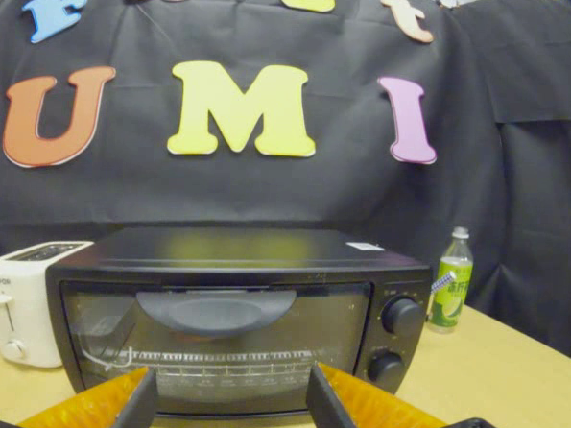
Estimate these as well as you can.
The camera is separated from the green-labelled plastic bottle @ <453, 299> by 0.449 m.
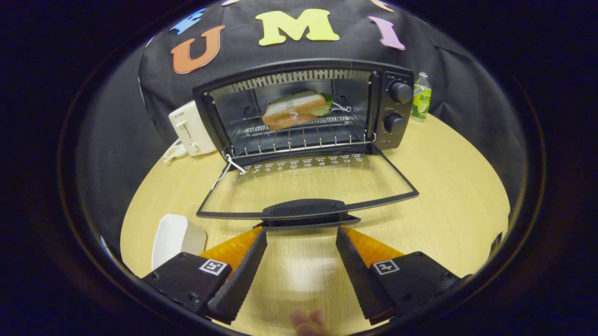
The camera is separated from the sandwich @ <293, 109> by 0.206 m.
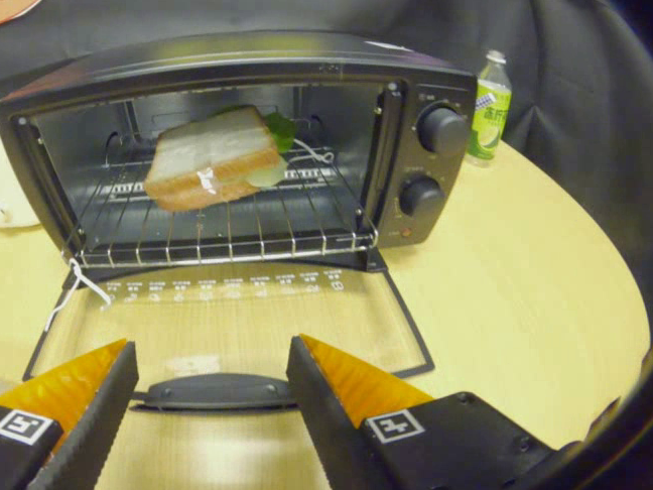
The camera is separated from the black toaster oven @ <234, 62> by 0.146 m.
